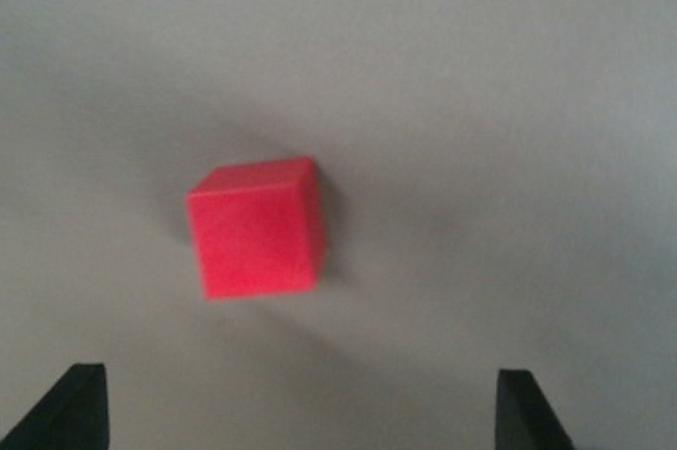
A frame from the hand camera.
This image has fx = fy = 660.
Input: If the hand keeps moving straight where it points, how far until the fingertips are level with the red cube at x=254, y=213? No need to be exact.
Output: The forward offset of the red cube at x=254, y=213 from the gripper's fingertips along the gripper's pointing direction is 2cm.
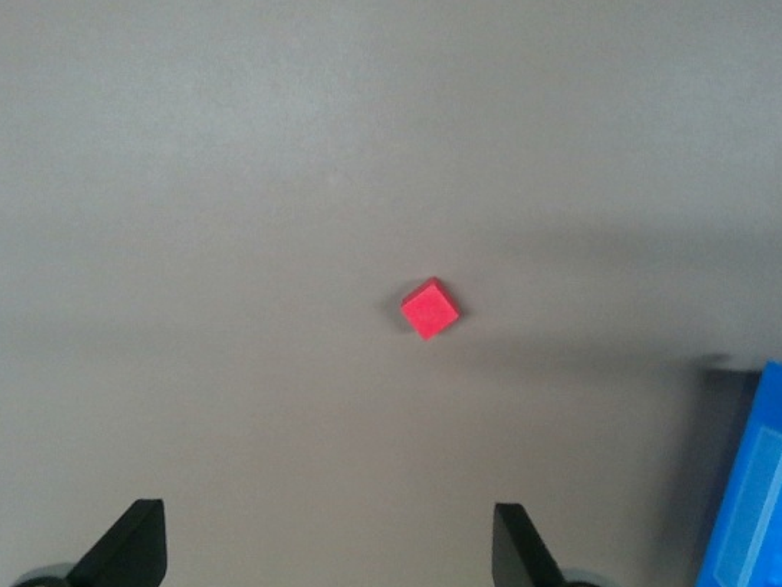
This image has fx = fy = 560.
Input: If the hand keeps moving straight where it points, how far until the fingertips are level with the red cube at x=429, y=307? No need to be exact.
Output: The forward offset of the red cube at x=429, y=307 from the gripper's fingertips along the gripper's pointing direction is 29cm.
